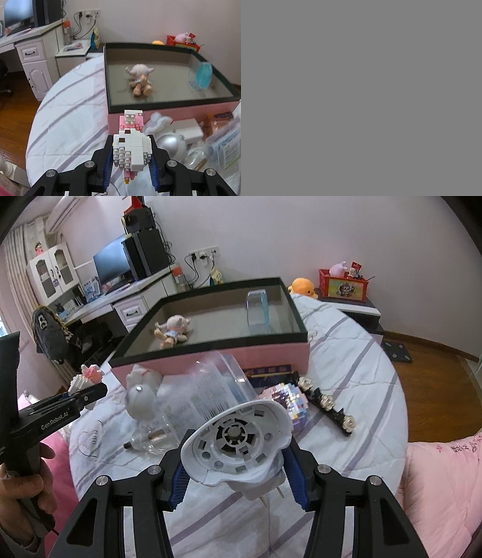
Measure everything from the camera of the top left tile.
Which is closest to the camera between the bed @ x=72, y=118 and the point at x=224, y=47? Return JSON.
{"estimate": "bed @ x=72, y=118"}
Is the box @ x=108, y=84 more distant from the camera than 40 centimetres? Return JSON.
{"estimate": false}
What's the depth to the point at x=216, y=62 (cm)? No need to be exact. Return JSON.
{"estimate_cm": 143}
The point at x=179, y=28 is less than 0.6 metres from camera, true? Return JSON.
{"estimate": false}
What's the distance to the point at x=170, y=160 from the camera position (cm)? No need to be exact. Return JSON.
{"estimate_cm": 8}
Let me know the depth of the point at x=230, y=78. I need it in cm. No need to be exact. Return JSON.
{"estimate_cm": 156}
